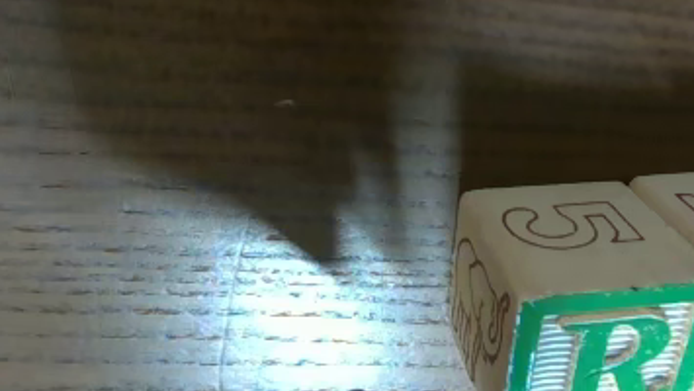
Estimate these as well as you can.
Q1. Is pixel [612, 20] further back in the scene than pixel [30, 390]?
A1. No

Q2. distance camera pixel [128, 126]
Measure in centimetres. Digits only.
A2. 9.5

Q3. Could you estimate how far pixel [522, 227] is from the camera in centimetres? Digits only.
A3. 9.1

